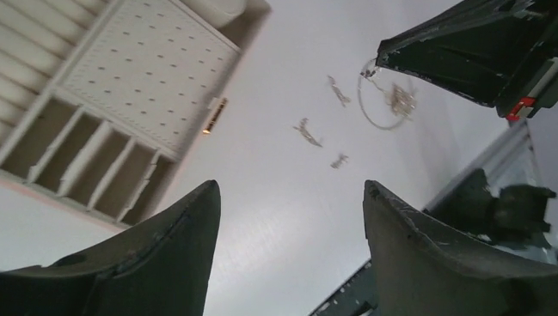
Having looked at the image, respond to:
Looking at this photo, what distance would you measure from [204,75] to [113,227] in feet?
0.443

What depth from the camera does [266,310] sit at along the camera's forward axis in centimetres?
42.1

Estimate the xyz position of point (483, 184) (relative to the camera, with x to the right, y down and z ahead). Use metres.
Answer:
(0.375, 0.048, 0.660)

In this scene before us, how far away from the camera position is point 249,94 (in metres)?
0.410

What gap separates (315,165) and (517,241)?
307 mm

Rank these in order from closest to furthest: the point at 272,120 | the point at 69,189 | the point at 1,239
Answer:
the point at 69,189 < the point at 1,239 < the point at 272,120

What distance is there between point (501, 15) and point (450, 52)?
36 mm

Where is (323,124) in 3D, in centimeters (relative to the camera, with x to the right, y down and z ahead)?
(5.7, -4.2, 46.7)

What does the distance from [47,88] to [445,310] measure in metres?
0.267

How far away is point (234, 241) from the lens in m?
0.400

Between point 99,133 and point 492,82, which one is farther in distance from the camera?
point 99,133

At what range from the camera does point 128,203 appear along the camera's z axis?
0.276 metres

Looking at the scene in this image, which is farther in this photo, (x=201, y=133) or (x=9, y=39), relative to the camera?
(x=201, y=133)

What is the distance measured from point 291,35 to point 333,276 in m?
0.305

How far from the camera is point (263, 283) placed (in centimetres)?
41.9

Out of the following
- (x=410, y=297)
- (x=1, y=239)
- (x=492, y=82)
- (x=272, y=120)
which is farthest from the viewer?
(x=272, y=120)

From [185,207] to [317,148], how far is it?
0.359 metres

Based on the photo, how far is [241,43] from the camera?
1.072 ft

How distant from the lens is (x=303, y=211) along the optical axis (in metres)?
0.449

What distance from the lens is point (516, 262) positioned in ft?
0.211

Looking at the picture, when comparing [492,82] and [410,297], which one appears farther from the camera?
[492,82]

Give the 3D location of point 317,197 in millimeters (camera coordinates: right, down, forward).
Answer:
(49, 49, 461)

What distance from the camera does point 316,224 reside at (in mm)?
460
